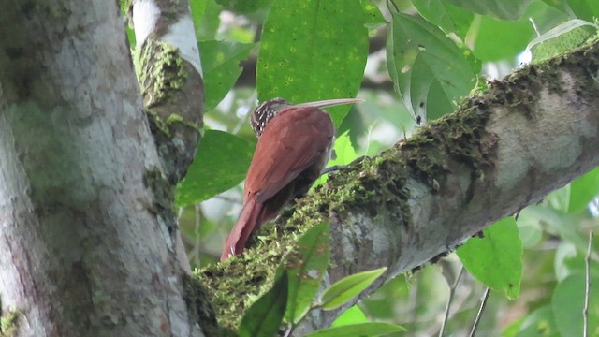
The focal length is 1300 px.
* **the green leaf near x=427, y=64 ↔ the bird near x=283, y=162 distance (m):** 0.2
